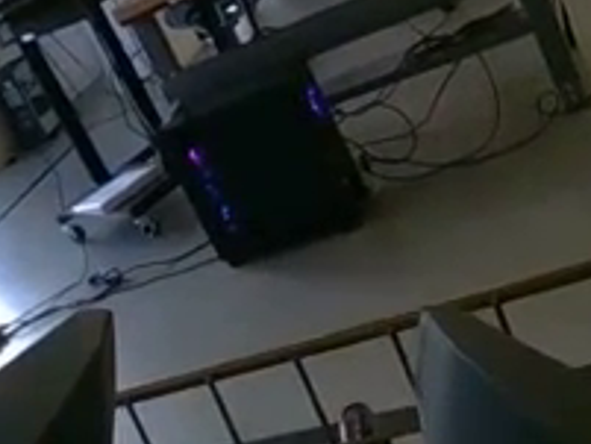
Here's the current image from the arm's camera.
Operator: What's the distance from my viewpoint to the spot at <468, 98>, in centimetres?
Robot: approximately 349 cm
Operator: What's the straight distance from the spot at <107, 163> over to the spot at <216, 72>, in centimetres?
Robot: approximately 156 cm
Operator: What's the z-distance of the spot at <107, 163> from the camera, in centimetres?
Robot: approximately 452 cm
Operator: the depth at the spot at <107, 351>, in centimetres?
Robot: approximately 9 cm
